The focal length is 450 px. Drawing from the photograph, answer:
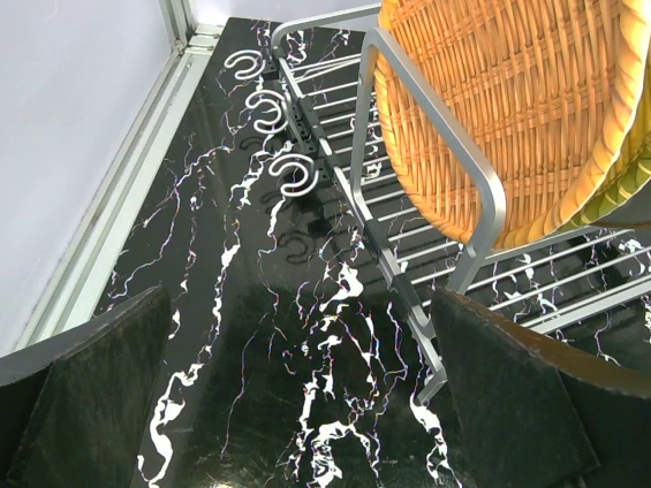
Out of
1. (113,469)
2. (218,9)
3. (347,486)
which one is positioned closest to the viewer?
(113,469)

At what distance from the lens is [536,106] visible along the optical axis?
19.9 cm

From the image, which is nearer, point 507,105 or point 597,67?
point 597,67

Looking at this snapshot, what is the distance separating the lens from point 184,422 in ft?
1.227

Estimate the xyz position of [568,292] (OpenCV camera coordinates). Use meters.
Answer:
(0.240, 0.048, 0.449)

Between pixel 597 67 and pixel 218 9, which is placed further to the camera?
pixel 218 9

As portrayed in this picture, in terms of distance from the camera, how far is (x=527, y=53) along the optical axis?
197mm

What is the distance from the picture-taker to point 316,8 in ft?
2.100

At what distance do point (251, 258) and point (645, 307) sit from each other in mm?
390

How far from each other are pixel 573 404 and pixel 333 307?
0.361m

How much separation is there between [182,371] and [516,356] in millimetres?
358

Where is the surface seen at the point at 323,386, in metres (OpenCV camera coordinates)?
(-0.002, 0.125, 0.395)

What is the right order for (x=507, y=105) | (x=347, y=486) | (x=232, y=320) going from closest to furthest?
(x=507, y=105) → (x=347, y=486) → (x=232, y=320)

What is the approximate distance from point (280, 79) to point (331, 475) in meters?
0.431

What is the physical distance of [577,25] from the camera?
171mm

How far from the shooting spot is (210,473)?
14.00 inches

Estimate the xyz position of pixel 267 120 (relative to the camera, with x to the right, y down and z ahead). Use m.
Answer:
(-0.072, -0.155, 0.559)

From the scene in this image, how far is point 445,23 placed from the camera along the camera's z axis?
242 mm

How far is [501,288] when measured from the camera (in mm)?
449

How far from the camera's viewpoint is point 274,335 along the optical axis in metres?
0.417

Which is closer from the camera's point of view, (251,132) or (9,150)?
(9,150)

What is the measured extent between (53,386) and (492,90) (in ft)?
0.716
